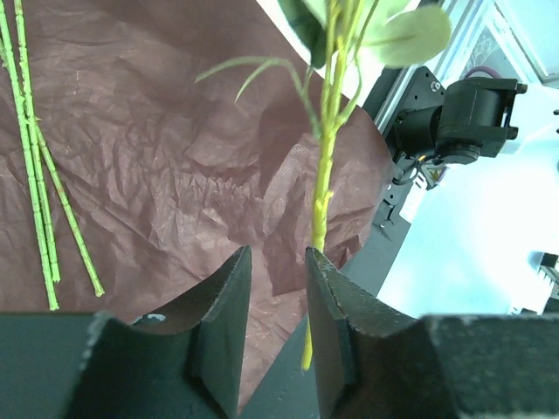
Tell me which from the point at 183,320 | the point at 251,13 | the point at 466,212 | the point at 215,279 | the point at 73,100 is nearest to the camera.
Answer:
the point at 183,320

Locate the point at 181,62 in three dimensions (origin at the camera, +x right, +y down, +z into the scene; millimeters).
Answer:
(-99, -150, 335)

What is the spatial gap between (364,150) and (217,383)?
37.2cm

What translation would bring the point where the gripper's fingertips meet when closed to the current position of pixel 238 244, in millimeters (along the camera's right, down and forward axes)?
(-47, 16, 227)

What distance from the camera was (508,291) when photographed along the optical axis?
64.2 centimetres

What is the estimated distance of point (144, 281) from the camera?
33.8 cm

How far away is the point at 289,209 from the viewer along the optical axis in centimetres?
39.0

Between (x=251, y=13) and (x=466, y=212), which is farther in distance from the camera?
(x=466, y=212)

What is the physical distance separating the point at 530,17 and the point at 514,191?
0.290m

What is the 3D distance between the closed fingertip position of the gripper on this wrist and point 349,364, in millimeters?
100

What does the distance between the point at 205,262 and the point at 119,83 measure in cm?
19.1

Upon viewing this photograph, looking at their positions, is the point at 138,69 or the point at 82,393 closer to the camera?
the point at 82,393

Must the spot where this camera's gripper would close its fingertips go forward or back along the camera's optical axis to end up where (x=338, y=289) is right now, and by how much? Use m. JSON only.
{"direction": "back", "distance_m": 0.055}

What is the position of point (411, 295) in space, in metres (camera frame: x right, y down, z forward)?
(0.197, 0.122, 0.517)

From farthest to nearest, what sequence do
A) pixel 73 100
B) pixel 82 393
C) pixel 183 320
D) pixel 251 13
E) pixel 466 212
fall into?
pixel 466 212
pixel 251 13
pixel 73 100
pixel 183 320
pixel 82 393

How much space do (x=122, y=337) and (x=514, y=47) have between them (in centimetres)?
74.8

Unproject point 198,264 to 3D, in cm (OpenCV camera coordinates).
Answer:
(-8.8, 5.2, 36.0)

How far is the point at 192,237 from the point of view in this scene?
0.355 meters

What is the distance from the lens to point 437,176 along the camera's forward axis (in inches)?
20.45

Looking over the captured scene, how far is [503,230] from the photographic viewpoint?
2.017 ft

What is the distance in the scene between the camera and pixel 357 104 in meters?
0.441

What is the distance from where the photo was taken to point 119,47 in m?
0.309

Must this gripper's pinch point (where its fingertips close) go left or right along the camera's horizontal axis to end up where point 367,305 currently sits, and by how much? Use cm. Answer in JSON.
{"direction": "right", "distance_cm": 2.2}

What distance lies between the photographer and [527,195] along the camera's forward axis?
2.101ft

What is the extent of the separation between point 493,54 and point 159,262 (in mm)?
606

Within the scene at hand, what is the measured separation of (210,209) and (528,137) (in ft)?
1.069

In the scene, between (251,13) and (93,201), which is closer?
(93,201)
